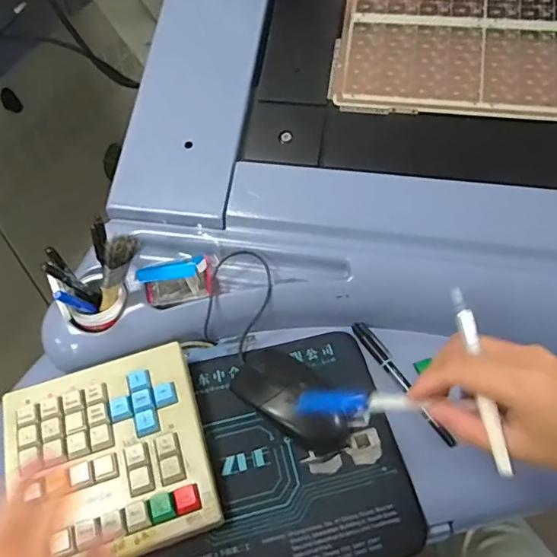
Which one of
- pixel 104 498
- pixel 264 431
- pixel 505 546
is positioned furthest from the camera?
pixel 505 546

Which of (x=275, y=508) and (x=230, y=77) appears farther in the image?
(x=230, y=77)

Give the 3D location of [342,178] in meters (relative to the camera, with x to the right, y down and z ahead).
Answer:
(0.064, -0.100, 0.500)

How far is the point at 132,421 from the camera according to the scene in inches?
16.61

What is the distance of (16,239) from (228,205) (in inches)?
27.89

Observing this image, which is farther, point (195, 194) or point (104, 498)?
point (195, 194)

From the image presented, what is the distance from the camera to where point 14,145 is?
972 mm

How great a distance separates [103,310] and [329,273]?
0.721 ft

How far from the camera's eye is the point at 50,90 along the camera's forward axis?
101.0 cm

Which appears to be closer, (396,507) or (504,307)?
(396,507)

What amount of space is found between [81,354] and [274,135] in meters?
0.297

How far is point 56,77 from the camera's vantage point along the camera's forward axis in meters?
1.012

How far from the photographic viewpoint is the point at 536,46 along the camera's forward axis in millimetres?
524

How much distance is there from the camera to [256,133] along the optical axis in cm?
53.3

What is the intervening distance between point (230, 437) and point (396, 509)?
5.84 inches

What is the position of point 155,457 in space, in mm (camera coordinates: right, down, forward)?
(-99, 145, 404)

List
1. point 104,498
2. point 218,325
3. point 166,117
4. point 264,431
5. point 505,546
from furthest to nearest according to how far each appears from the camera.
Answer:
point 505,546, point 166,117, point 218,325, point 264,431, point 104,498

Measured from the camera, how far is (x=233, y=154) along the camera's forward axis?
1.729 feet

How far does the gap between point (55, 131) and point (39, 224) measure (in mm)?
200

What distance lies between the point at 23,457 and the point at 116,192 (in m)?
0.264

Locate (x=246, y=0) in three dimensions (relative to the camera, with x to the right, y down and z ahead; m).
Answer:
(-0.037, -0.321, 0.576)

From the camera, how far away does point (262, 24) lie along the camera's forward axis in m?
0.564

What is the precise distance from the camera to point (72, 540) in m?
0.369
